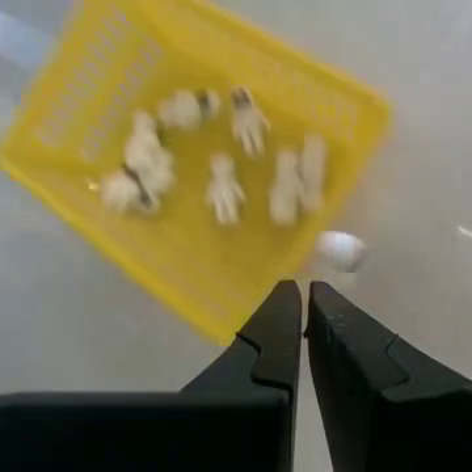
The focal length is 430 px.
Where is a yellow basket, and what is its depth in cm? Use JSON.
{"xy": [143, 47], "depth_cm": 22.3}
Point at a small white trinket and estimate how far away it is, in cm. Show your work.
Position in the image: (224, 196)
Edges: (226, 155), (226, 224)
Size in pixels = 224 − 155 = 69 px
Real size ≈ 3.6 cm
Distance = focal length × real size ÷ size in pixels = 430 × 3.6 ÷ 69 = 22.4 cm
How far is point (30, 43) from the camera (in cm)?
27.4
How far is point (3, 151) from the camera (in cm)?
19.9
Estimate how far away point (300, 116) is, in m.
0.211
